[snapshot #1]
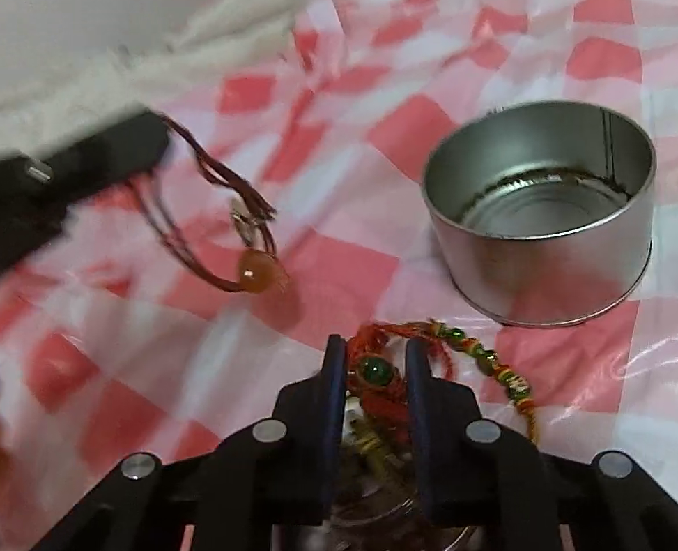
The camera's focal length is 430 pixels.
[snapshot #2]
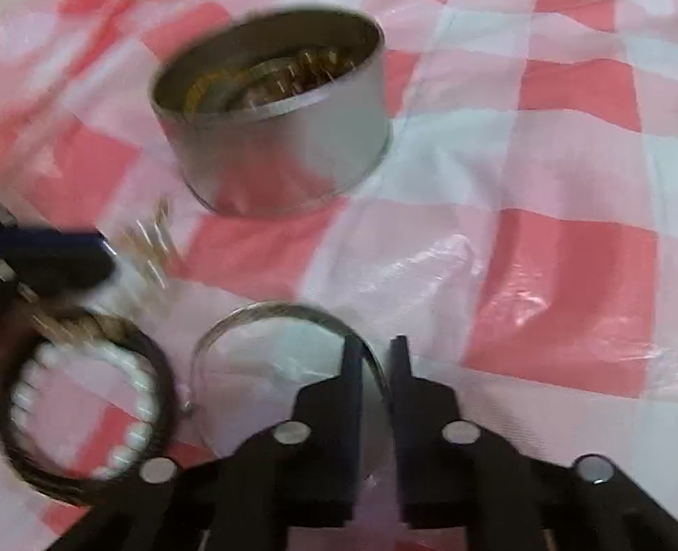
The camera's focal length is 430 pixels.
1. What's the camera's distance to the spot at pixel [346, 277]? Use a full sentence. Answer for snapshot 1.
The estimated depth of the spot at pixel [346, 277] from the camera is 20.4 cm.
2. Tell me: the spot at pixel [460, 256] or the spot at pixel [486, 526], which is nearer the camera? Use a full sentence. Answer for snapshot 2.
Depth-wise, of the spot at pixel [460, 256] and the spot at pixel [486, 526], the nearer is the spot at pixel [486, 526].
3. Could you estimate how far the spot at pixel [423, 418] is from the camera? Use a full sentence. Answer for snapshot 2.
Looking through the camera, the spot at pixel [423, 418] is about 8.7 cm away.
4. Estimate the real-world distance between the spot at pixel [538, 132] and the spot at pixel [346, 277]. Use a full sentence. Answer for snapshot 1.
The Euclidean distance from the spot at pixel [538, 132] to the spot at pixel [346, 277] measures 11.8 cm.
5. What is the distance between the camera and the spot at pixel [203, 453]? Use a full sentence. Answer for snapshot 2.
The distance between the lens and the spot at pixel [203, 453] is 11.4 cm.
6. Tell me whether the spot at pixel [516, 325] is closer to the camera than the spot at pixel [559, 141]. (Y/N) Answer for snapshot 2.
Y
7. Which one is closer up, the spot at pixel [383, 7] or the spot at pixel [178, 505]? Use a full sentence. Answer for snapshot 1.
Between the spot at pixel [383, 7] and the spot at pixel [178, 505], the one more in the foreground is the spot at pixel [178, 505].
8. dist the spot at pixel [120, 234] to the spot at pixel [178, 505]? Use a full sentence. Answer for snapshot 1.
The distance separating the spot at pixel [120, 234] and the spot at pixel [178, 505] is roughly 31.9 cm.
